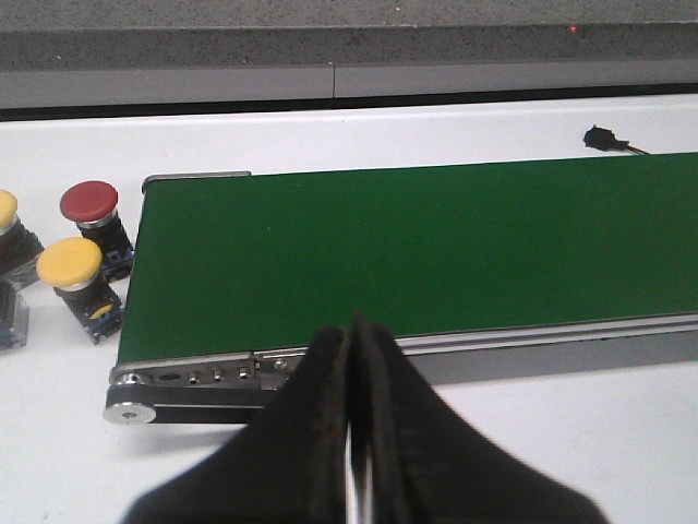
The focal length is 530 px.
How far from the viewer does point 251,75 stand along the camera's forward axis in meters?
0.538

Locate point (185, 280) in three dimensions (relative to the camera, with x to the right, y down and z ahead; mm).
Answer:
(-106, 27, 346)

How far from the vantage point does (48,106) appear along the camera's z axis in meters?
0.541

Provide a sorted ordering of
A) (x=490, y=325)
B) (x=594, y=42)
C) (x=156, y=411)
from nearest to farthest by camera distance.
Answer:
(x=156, y=411)
(x=490, y=325)
(x=594, y=42)

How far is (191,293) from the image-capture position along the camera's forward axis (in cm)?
34.0

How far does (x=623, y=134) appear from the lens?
57.3 cm

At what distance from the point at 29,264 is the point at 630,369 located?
0.453m

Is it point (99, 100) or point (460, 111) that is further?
point (460, 111)

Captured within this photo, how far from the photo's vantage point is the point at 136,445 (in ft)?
1.132

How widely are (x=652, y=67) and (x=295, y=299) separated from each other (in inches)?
19.96

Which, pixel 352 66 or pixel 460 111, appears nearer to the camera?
pixel 352 66

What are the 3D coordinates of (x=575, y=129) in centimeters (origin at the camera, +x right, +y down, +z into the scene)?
(24.1, -11.6, 57.5)

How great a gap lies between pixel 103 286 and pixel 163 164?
0.179 meters

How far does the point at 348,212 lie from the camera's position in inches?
15.35

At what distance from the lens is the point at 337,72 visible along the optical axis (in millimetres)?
549

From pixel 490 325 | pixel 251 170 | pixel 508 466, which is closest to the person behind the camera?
pixel 508 466

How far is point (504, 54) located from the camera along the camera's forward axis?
0.548 meters

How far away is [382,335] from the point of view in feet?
0.363

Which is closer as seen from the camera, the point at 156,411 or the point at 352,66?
the point at 156,411

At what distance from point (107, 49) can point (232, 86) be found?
117mm

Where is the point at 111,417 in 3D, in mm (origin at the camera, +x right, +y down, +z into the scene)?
(-130, 98, 295)

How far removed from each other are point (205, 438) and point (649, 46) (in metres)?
0.563

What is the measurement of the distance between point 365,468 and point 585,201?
1.179 ft
